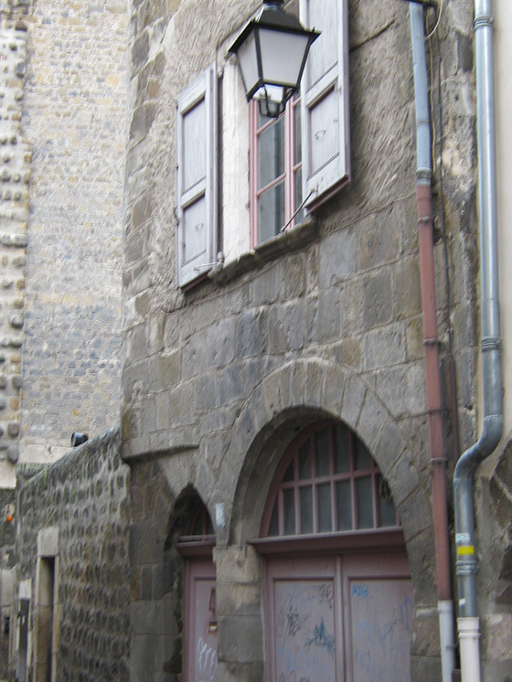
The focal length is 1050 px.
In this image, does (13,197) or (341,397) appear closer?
(341,397)

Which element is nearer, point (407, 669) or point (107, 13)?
point (407, 669)

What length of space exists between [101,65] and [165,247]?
38.7ft

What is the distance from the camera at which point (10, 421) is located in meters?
17.4

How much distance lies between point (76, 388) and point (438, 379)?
1338 cm

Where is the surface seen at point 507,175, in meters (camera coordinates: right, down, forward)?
(1.13, -0.74, 4.79)

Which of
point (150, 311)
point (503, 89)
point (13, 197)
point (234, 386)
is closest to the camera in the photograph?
point (503, 89)

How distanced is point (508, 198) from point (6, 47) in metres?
15.8

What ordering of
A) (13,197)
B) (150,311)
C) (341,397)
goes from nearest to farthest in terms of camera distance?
(341,397) → (150,311) → (13,197)

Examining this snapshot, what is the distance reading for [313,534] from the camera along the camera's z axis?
6.26 meters

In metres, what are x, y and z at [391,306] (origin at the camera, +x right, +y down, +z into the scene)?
(0.71, -0.18, 5.52)

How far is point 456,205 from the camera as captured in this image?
501cm

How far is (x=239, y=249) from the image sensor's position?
7.13 m

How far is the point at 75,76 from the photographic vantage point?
19002mm

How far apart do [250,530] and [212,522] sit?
56cm

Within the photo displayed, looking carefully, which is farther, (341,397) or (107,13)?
(107,13)

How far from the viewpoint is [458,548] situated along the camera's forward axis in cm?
465

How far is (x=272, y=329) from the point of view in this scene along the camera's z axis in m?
6.64

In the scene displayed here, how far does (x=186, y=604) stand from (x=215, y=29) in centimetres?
429

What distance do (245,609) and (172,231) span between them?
309 centimetres

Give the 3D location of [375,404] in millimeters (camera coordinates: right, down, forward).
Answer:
(625, 334, 5513)

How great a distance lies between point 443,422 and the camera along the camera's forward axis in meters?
4.96

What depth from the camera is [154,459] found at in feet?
26.9
